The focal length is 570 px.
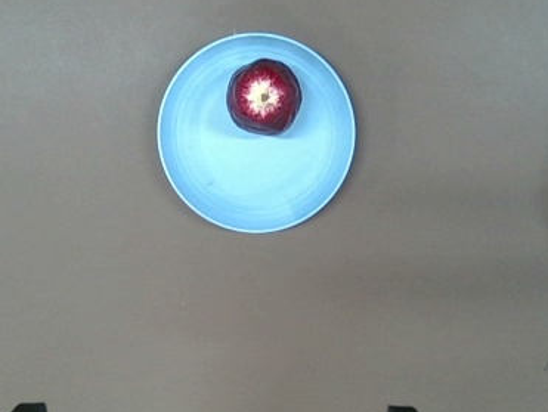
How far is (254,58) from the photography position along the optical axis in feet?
1.916

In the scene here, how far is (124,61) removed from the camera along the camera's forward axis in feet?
1.939

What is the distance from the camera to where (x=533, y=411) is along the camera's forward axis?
654mm

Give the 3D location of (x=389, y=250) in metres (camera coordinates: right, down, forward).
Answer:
(0.124, 0.048, 0.623)

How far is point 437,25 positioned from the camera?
1.919ft

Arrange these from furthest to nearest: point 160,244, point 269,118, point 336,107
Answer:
point 160,244
point 336,107
point 269,118

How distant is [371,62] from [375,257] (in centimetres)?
20.5

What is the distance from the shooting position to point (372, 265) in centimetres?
62.6

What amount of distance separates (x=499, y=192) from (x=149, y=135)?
37.5 cm

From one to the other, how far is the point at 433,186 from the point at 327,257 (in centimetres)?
13.5

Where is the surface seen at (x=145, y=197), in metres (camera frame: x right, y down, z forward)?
(-0.139, -0.009, 0.614)

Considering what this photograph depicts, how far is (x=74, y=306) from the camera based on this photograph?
2.082ft

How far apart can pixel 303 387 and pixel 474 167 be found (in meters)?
0.307

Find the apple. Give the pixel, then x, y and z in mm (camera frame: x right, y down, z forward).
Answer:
(263, 96), at (-10, -97, 513)

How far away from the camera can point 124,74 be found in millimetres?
593

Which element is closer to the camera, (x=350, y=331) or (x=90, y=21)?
(x=90, y=21)

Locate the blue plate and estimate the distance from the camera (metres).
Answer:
(248, 180), 0.606 metres

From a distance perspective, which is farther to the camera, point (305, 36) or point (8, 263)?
point (8, 263)

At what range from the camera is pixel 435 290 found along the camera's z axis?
630 mm
